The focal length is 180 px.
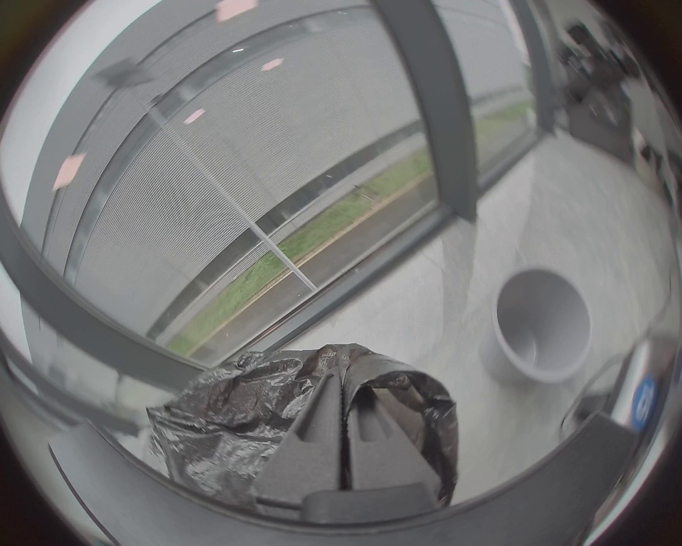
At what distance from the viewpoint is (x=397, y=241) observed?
0.73 m

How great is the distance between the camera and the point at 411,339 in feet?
1.75

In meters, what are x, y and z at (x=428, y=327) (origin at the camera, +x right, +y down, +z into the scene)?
(0.269, 0.170, 0.532)

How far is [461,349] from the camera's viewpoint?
0.45 m

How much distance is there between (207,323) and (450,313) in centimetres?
82.7

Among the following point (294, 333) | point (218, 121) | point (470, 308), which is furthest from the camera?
point (294, 333)

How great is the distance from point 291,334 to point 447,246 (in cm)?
70.8

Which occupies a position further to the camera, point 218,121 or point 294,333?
point 294,333

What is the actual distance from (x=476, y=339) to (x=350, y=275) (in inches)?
19.48

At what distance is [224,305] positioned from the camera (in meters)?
0.56

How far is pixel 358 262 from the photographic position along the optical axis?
738mm

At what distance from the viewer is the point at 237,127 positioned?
32.2 cm

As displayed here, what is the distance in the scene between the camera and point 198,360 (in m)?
0.62

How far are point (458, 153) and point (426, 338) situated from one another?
607 millimetres

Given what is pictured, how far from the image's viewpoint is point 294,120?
0.37 meters

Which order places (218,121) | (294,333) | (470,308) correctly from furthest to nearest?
(294,333)
(470,308)
(218,121)

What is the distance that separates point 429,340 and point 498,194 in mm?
786

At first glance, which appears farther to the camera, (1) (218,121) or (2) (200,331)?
(2) (200,331)

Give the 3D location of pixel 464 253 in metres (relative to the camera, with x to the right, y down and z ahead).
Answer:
(0.459, -0.072, 0.612)

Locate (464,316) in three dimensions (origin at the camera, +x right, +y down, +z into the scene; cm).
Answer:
(37.7, 13.4, 49.6)

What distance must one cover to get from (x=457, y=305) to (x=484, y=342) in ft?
0.47

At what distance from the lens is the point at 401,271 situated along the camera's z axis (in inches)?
27.48

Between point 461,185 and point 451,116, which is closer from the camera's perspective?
point 451,116
